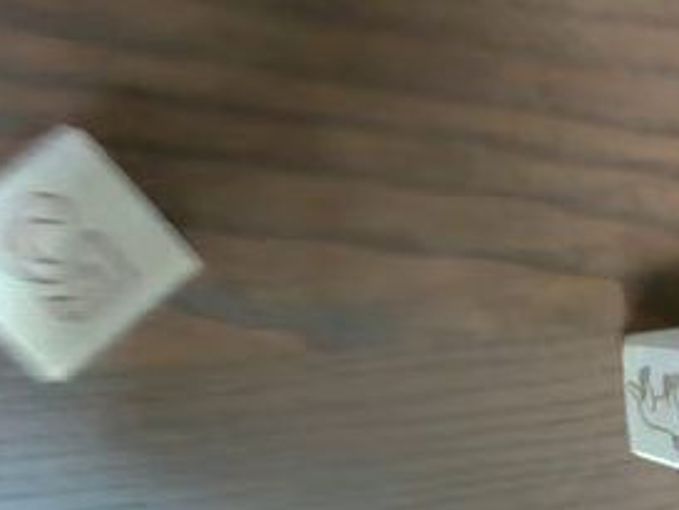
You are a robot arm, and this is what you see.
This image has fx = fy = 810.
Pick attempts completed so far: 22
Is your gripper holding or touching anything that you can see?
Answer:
No gripper is visible in this view, and I can't see anything being held or touched.
Is the point at (x=277, y=215) out past 4 inches from the camera?
Answer:
yep
How far back from the lens is the point near (x=55, y=252)? Give it in inches.
Answer:
5.4 inches
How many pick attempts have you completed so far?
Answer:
22 pick attempts
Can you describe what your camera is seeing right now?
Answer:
I'm looking at a brown surface with a wood-grain pattern. A whitish block with a faint, blurred marking sits at the left, and another whitish block with a line drawing on it is partly cut off at the right edge. The picture is somewhat blurry.
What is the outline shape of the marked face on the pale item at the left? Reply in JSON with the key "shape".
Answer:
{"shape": "square"}
If I'm looking through this camera, how far away is the point at (x=376, y=284)? Give it in inches.
Answer:
7.1 inches
